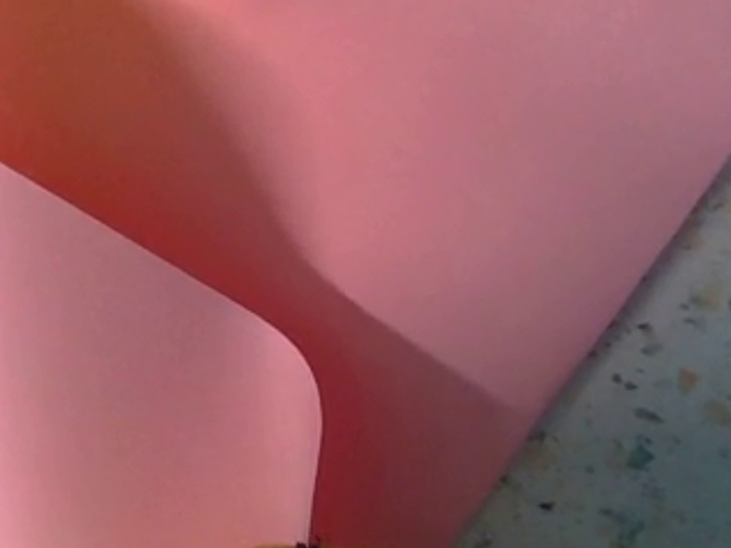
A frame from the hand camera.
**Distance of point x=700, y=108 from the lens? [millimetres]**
92 millimetres

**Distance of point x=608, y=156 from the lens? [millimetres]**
94 millimetres

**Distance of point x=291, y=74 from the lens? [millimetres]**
101 millimetres

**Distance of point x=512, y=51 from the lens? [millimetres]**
96 millimetres

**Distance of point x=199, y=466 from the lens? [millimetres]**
104 millimetres

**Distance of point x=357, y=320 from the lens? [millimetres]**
100 millimetres

